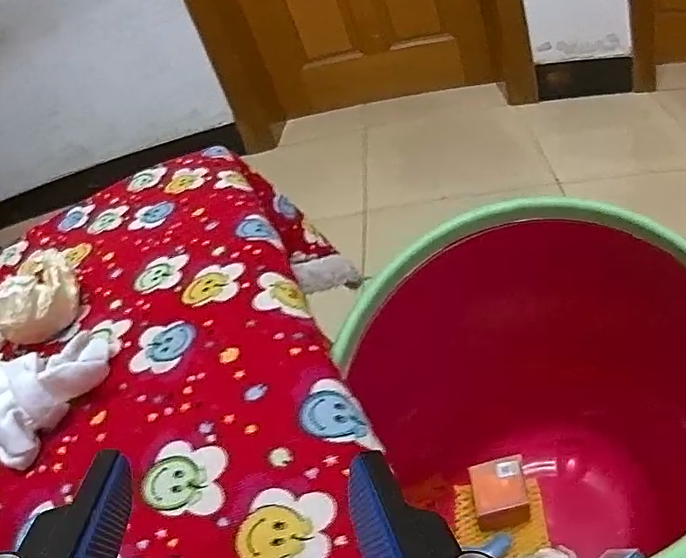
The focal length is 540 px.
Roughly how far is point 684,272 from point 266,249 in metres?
0.25

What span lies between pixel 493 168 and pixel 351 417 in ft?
4.13

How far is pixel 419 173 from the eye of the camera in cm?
143.1

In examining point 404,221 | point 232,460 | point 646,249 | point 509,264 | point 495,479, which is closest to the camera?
point 232,460

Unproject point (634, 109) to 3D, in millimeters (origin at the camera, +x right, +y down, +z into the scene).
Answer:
(920, -528, 1447)

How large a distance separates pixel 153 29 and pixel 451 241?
153.6 cm

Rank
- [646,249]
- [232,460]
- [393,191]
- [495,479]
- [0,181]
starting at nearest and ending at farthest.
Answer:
1. [232,460]
2. [646,249]
3. [495,479]
4. [393,191]
5. [0,181]

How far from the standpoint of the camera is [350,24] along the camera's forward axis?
66.14 inches

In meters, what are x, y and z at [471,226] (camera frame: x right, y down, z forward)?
(0.081, -0.033, 0.331)

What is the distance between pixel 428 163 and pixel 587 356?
115.7cm

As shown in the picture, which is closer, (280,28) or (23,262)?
(23,262)

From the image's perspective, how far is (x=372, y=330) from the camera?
1.054ft

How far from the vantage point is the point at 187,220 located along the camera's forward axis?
37.6 centimetres

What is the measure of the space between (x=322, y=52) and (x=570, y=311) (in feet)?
5.33

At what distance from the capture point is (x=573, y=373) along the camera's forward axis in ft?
1.24

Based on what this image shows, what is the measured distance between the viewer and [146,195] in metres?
0.43

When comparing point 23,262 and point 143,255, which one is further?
point 23,262

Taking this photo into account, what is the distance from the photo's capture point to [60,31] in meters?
1.48

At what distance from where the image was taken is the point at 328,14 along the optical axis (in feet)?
5.44

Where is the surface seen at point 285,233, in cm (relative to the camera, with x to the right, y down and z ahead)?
(-5.8, -4.6, 54.2)

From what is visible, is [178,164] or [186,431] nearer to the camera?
[186,431]

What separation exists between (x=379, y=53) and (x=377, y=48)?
0.063 ft

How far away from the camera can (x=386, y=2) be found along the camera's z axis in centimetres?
161.9
